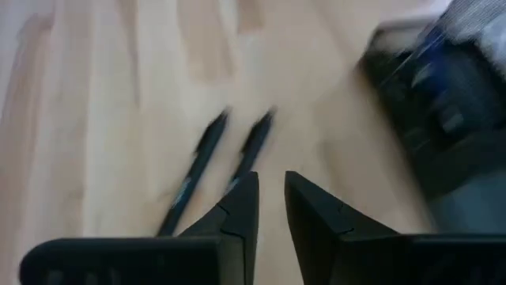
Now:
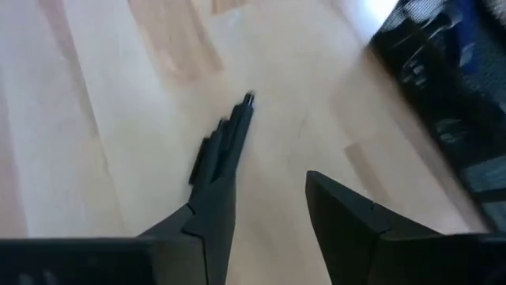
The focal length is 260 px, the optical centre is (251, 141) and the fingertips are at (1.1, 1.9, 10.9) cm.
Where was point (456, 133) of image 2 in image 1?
[417, 142]
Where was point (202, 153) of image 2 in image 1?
[205, 136]
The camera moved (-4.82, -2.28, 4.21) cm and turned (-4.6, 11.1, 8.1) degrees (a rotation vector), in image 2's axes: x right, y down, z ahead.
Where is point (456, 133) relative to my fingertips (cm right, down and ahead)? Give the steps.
In image 1: (417, 142)
Lens distortion: small
Without the rotation = (417, 142) rotated by (4.6, -11.1, -8.1) degrees = (351, 104)
Shift in x = 351 - 456 = -105 px
Pixels from centre = 351 - 251 = 100 px
Depth = (focal length * move right - pixels from centre * move ahead) / shift = (260 * (-4.82) - 100 * 4.21) / (-105) = (-1253.2 - 421) / (-105) = -1674.2 / (-105) = 15.9 cm
Right of the camera ~ 12.8 cm
Down from the camera ~ -0.5 cm
From the fingertips = (right, down, depth) - fingertips = (12.8, -0.5, 15.9) - (1.1, 1.9, 10.9) = (11.7, -2.4, 5.0) cm
Would closing now pinch that exact spot? no
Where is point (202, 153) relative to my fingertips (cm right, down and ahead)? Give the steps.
In image 1: (205, 136)
Lens distortion: small
Without the rotation = (205, 136) rotated by (4.6, -11.1, -8.1) degrees = (149, 125)
Shift in x = 149 - 202 = -53 px
Pixels from centre = 149 - 251 = -102 px
Depth = (focal length * move right - pixels from centre * move ahead) / shift = (260 * (-4.82) - (-102) * 4.21) / (-53) = (-1253.2 - (-429.42)) / (-53) = -823.78 / (-53) = 15.5 cm
Right of the camera = (x - centre x) * depth / focal length = (202 - 251) * 15.5 / 260 = -2.9 cm
Down from the camera = (y - centre y) * depth / focal length = (153 - 141) * 15.5 / 260 = 0.7 cm
From the fingertips = (right, down, depth) - fingertips = (-2.9, 0.7, 15.5) - (1.1, 1.9, 10.9) = (-4.0, -1.2, 4.6) cm
Would closing now pinch that exact spot? no
